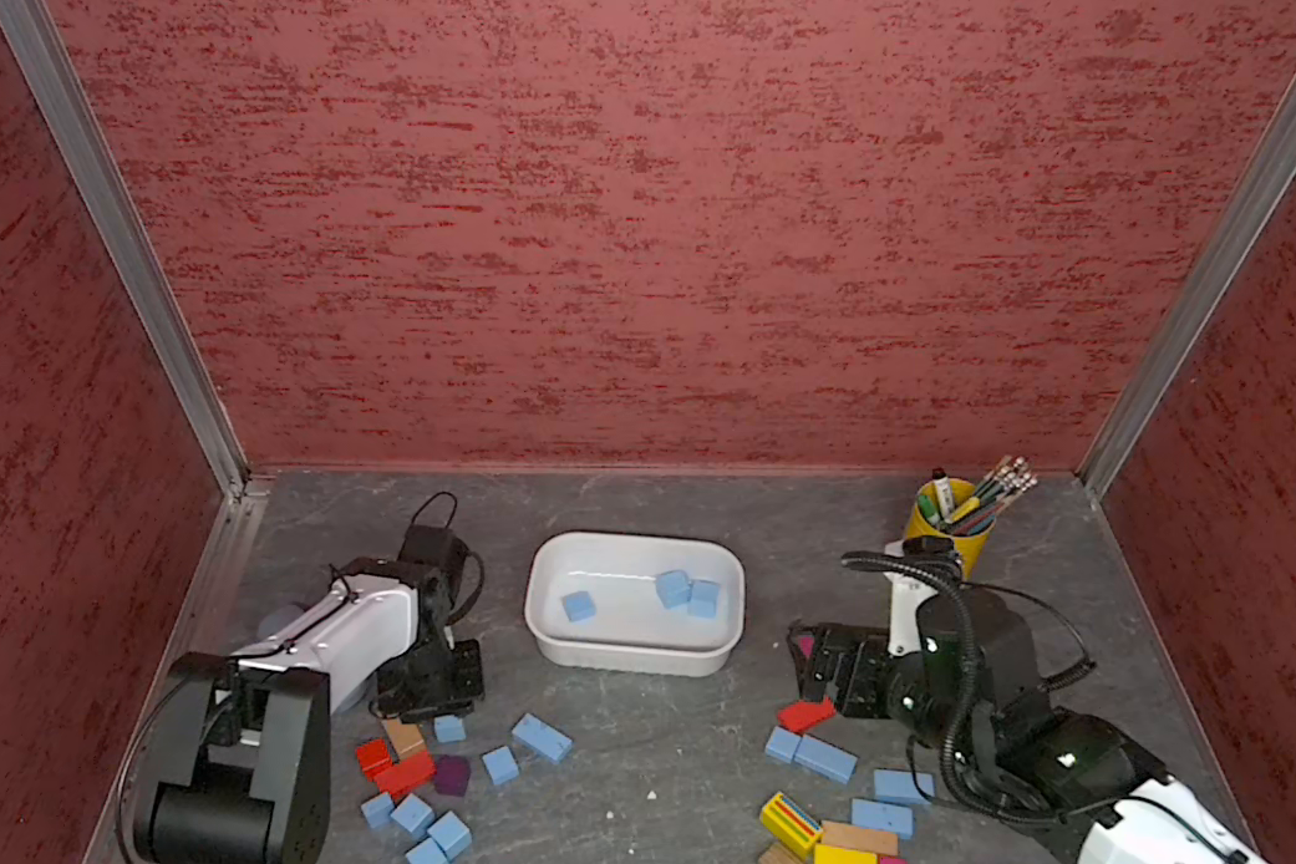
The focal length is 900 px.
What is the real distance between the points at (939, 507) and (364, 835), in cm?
74.3
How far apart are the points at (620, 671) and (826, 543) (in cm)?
33.2
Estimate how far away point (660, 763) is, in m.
0.966
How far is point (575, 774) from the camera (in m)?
0.958
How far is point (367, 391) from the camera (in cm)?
115.4
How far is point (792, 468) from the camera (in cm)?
126.1
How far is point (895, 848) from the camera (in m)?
0.896
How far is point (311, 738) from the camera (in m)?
0.521
